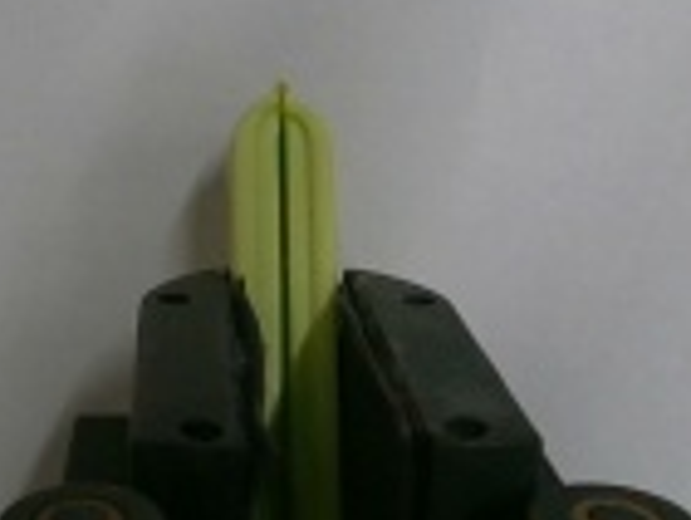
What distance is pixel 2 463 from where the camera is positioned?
0.111 meters

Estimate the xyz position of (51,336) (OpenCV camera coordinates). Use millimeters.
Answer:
(-33, 8, 115)

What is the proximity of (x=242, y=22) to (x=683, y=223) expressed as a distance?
0.055 meters

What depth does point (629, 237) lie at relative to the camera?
0.122 metres

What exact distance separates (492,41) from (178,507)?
0.075 m

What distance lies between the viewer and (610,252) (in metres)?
0.122

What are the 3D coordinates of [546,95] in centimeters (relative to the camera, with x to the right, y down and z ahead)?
(2.2, -1.8, 12.7)

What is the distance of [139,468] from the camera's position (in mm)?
73

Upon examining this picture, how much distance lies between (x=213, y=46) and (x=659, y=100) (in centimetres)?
5.1

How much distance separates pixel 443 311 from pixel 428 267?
0.027m

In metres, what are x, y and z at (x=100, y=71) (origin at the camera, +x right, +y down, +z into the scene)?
(-0.029, -0.022, 0.125)

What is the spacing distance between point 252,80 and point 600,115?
0.040 metres

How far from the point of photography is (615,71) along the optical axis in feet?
0.420

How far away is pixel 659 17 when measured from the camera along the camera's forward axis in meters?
0.130

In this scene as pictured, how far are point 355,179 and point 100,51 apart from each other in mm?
34

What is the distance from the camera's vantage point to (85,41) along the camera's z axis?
126 millimetres

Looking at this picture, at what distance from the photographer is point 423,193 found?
12.3 centimetres

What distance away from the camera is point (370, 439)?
0.274 ft
